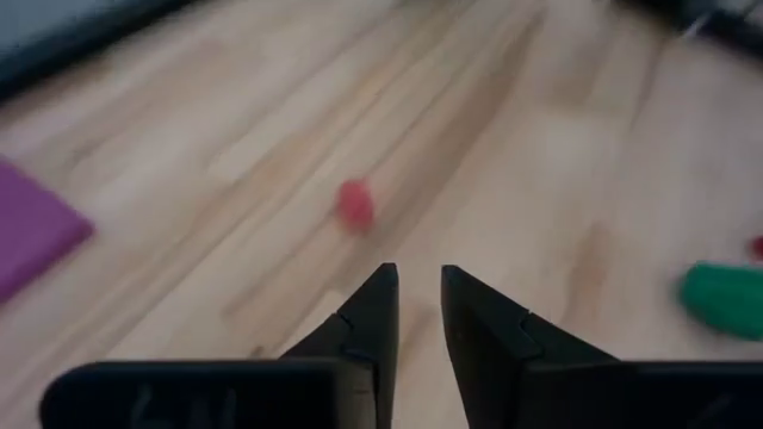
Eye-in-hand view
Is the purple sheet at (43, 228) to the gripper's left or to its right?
Left, no doubt.

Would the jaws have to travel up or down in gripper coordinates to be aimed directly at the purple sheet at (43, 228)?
Shift down.

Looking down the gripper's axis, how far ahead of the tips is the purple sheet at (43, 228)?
10.6 cm along the approach axis.

